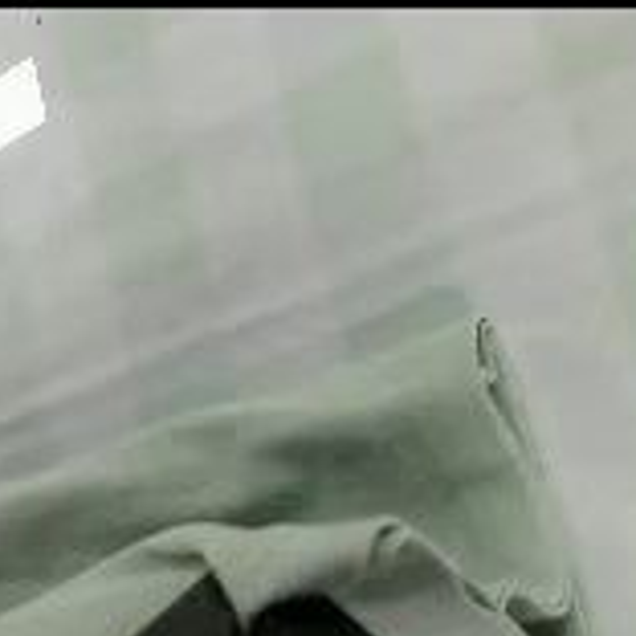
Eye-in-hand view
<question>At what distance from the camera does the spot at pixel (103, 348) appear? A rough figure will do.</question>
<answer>32 cm.</answer>
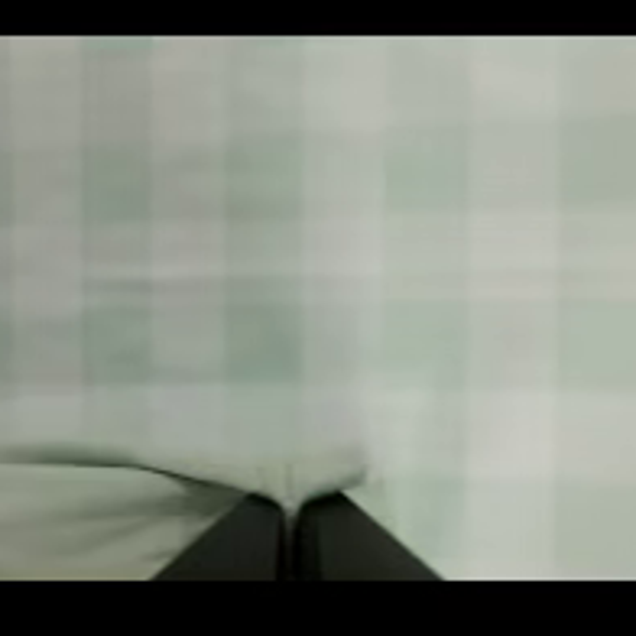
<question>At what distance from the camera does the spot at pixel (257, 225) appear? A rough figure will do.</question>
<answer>37 cm.</answer>
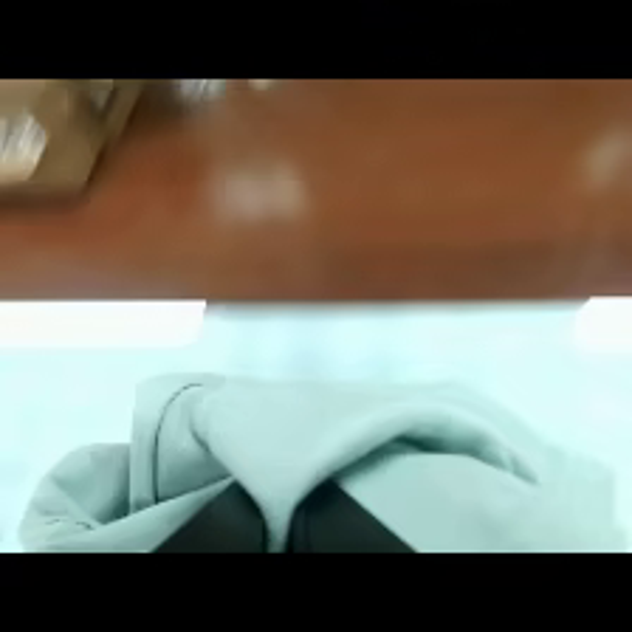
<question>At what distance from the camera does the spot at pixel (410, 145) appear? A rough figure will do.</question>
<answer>69 cm.</answer>
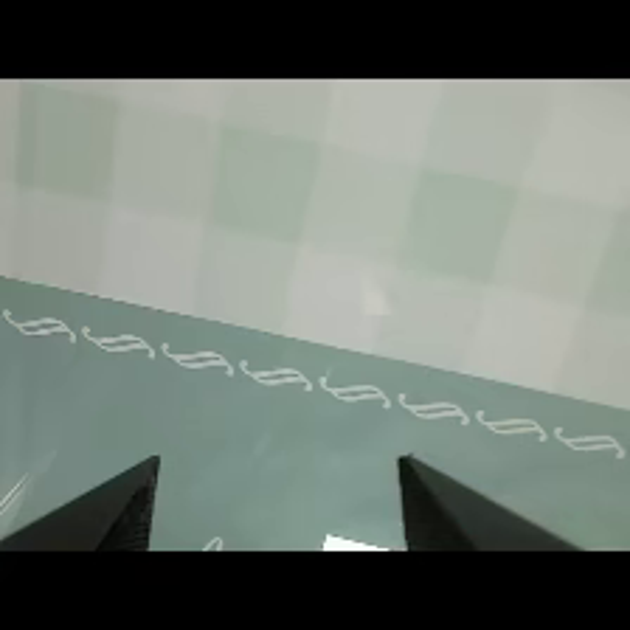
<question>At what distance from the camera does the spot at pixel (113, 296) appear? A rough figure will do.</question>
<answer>28 cm.</answer>
